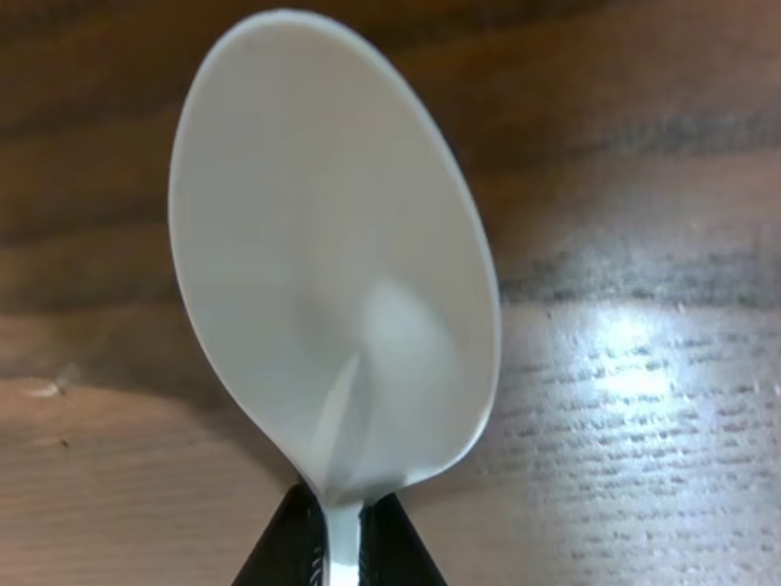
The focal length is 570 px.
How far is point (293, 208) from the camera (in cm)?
6.5
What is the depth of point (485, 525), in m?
0.092
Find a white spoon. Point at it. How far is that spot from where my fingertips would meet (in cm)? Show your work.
Where the fingertips would meet: at (328, 515), depth ~ 9.5 cm
White spoon: at (333, 253), depth ~ 6.7 cm
Forward = object depth - fingertip depth = 6.7 - 9.5 = -2.8 cm
Right of the fingertips ~ 0.1 cm
Down from the fingertips ~ -4.1 cm
Distance = sqrt(forward**2 + right**2 + down**2) = sqrt((-2.8)**2 + 0.1**2 + (-4.1)**2) = 5.0 cm
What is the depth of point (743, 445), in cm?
7.5
